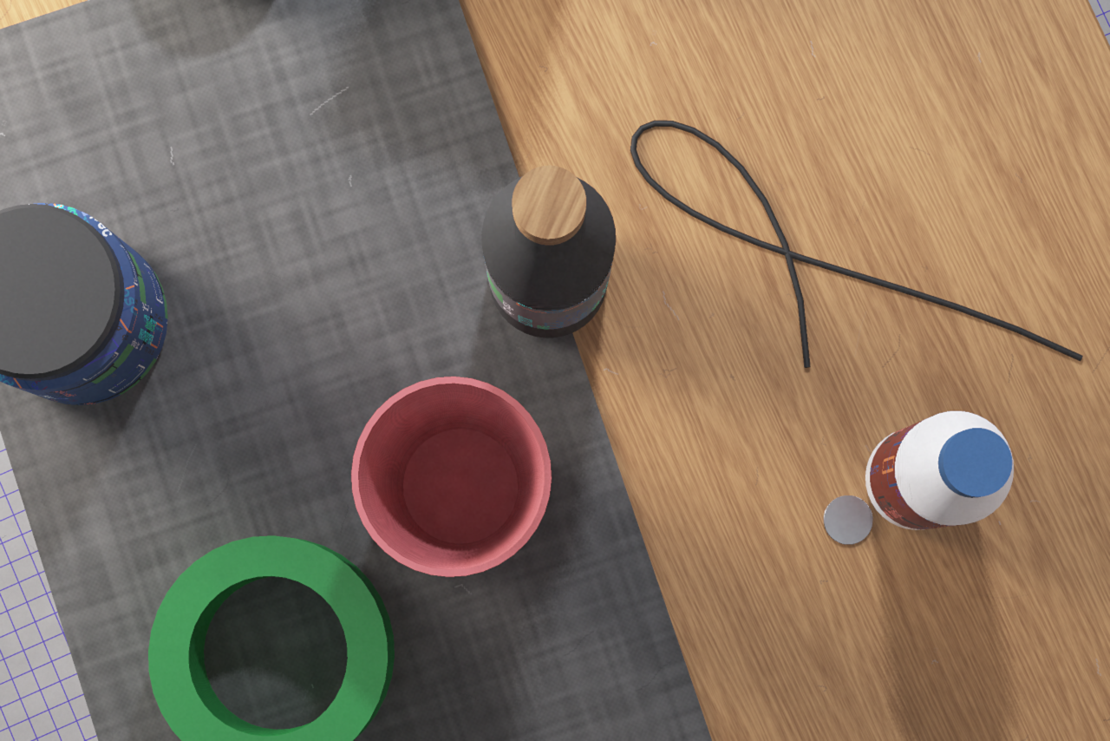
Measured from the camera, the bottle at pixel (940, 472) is 96.9 cm away.
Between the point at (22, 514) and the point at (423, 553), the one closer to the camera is the point at (423, 553).
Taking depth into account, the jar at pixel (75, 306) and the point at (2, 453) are 101.4 cm apart.
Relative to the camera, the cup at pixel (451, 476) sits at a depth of 111.0 cm.
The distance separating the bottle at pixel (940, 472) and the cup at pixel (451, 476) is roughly 26.2 cm.
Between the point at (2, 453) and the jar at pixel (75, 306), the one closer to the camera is the jar at pixel (75, 306).
